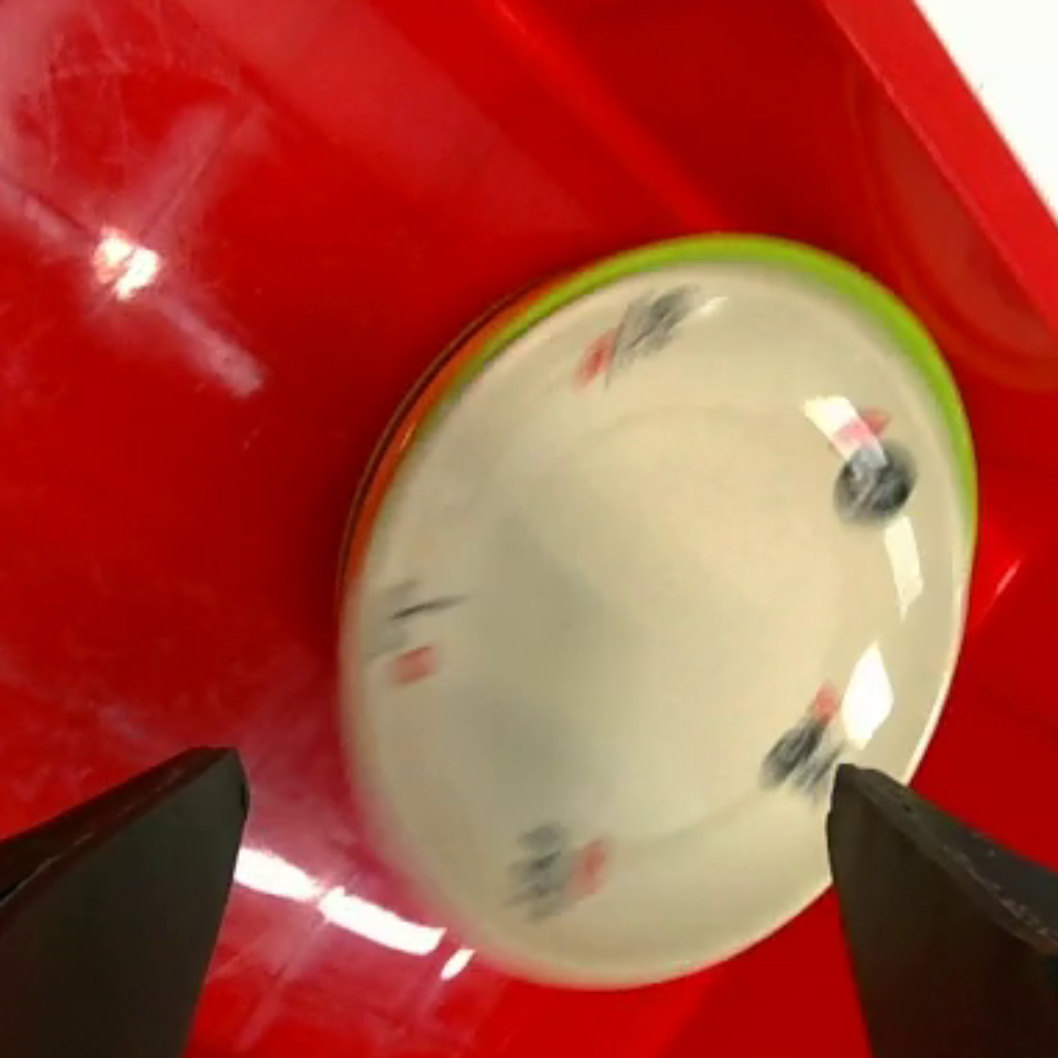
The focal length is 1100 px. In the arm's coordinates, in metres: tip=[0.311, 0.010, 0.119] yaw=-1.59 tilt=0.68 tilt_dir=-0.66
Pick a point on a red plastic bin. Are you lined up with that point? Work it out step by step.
Red plastic bin: pixel (37, 498)
Spot straight below the gripper: (396, 644)
Offset right in the picture: about -0.057 m
Offset up in the picture: about 0.024 m
Picture right, in the arm's axes = (cos(yaw), sin(yaw)) = (cos(-1.59), sin(-1.59)) = (-0.019, -1.000)
Picture up, in the arm's axes = (-sin(yaw), cos(yaw)) = (1.000, -0.019)
Move = offset right * picture right + offset up * picture up = -0.057 * (-0.019, -1.000) + 0.024 * (1.000, -0.019) = (0.025, 0.057) m
Goal = tip + move = (0.311, 0.010) + (0.025, 0.057) = (0.336, 0.067) m
Distance to move = sqrt(0.025^2 + 0.057^2) = 0.062 m
Lined up (within 0.02 m)? 0.062 >= 0.02, so no
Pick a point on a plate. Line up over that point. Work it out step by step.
Plate: pixel (662, 578)
Spot straight below the gripper: (396, 644)
Offset right in the picture: about 0.060 m
Offset up in the picture: about 0.003 m
Picture right, in the arm's axes = (cos(yaw), sin(yaw)) = (cos(-1.59), sin(-1.59)) = (-0.019, -1.000)
Picture up, in the arm's axes = (-sin(yaw), cos(yaw)) = (1.000, -0.019)
Move = offset right * picture right + offset up * picture up = 0.060 * (-0.019, -1.000) + 0.003 * (1.000, -0.019) = (0.002, -0.060) m
Goal = tip + move = (0.311, 0.010) + (0.002, -0.060) = (0.313, -0.050) m
Distance to move = sqrt(0.002^2 + (-0.060)^2) = 0.060 m
Lined up already (within 0.02 m)? 0.060 >= 0.02, so no
